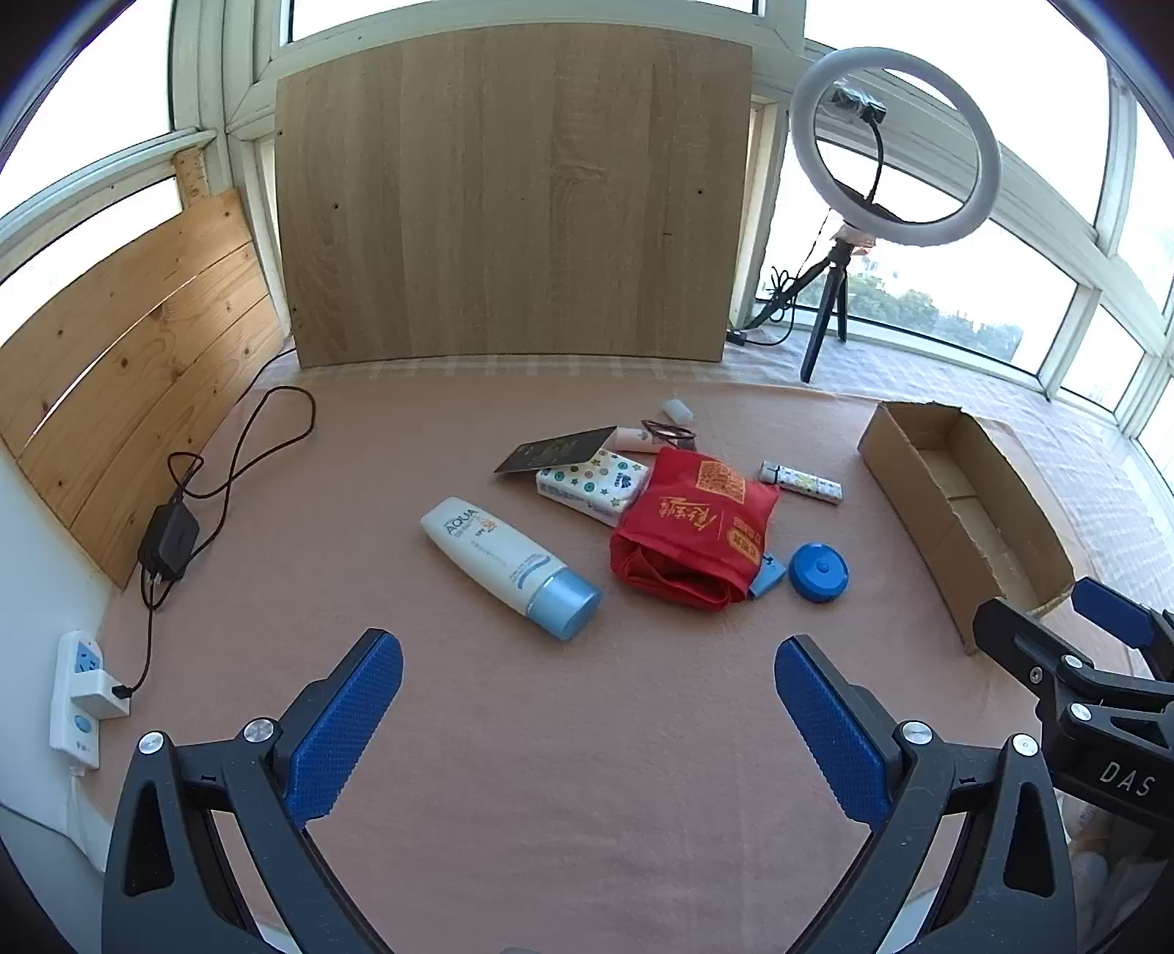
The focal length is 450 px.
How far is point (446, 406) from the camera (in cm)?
44.8
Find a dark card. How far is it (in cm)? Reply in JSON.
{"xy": [555, 450], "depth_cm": 36.8}
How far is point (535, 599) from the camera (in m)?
0.278
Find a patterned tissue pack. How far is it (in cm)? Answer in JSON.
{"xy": [593, 485], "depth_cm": 34.2}
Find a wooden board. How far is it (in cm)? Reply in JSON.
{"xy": [514, 199], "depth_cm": 40.4}
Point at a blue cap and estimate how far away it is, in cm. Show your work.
Pixel: (564, 605)
Edges: (545, 629), (582, 578)
Span in pixels = √((582 − 545)² + (629 − 578)²) = 63 px
Actual span ≈ 4.0 cm
Distance = focal length × actual span ÷ span in pixels = 450 × 4.0 ÷ 63 = 28.6 cm
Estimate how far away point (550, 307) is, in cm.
48.6
